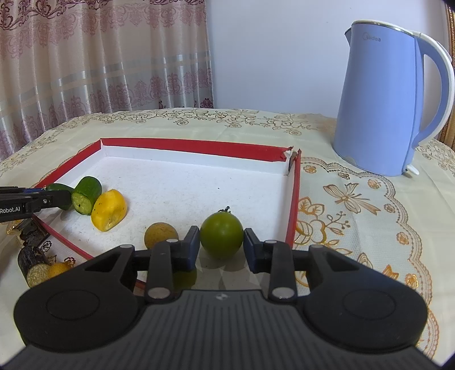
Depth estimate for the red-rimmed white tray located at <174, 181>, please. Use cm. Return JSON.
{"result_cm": 26.1}
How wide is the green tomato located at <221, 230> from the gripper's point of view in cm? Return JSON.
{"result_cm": 3.0}
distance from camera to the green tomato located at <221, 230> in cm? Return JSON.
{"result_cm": 13.2}
